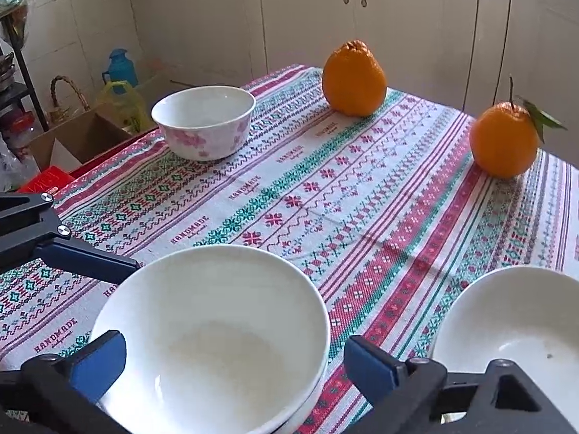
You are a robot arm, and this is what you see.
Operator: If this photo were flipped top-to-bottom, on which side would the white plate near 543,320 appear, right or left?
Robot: right
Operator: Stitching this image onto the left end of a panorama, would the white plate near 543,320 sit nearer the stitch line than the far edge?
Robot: yes
